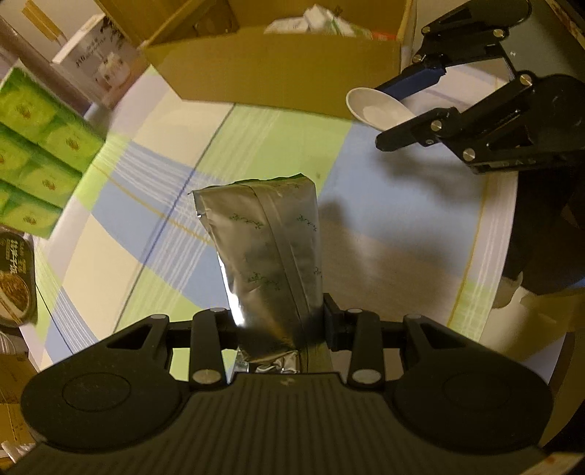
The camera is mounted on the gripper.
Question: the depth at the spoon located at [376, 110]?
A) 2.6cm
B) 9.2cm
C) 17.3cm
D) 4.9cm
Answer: C

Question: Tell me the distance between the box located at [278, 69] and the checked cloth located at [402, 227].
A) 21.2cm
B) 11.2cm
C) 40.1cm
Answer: A

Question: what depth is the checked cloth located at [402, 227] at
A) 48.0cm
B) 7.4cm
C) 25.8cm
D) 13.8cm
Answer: C

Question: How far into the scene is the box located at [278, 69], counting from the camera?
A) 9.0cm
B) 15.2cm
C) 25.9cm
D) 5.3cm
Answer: C

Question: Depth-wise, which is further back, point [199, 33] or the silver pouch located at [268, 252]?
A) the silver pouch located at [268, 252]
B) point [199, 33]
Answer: B

